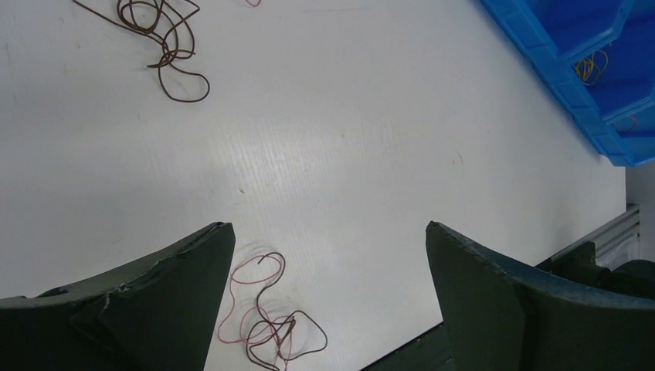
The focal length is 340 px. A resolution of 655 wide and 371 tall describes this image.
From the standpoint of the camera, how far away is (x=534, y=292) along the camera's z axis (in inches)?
2.80

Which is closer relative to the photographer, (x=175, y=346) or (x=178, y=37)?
(x=175, y=346)

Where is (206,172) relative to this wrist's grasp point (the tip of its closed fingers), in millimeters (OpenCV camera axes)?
(-122, -32, 192)

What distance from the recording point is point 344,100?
40.4 cm

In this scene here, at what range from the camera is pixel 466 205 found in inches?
20.06

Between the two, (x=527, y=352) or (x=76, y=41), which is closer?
(x=527, y=352)

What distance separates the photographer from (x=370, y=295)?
444mm

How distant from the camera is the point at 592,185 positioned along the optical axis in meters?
0.67

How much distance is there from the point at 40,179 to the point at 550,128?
2.339 ft

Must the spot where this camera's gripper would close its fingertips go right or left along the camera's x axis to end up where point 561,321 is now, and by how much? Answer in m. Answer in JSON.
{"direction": "right", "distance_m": 0.045}

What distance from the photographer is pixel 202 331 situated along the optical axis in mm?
116

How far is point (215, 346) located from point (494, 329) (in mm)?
347

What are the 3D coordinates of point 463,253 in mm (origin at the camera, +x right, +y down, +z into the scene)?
(43, 22, 107)

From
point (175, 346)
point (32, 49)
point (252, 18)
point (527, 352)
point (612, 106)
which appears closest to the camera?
point (527, 352)

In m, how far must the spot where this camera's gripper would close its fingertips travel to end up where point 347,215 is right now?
0.27

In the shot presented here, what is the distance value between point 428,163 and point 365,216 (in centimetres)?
12.3

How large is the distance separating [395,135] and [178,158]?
0.26m

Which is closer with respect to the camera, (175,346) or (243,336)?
(175,346)

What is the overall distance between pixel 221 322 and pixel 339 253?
0.15 meters

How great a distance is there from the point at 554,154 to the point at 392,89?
37.5 cm

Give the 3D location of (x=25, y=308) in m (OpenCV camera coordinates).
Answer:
(-0.046, 0.019, 0.051)

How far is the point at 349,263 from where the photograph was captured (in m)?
0.42

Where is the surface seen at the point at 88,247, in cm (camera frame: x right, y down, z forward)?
(-21.6, 5.6, 30.3)

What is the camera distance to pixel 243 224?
1.189 ft

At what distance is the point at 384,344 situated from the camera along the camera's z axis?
461 mm

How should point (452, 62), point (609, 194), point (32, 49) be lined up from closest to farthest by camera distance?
point (32, 49) → point (452, 62) → point (609, 194)

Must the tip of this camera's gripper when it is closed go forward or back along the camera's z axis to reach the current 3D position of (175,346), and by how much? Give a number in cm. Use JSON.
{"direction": "back", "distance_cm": 5.3}
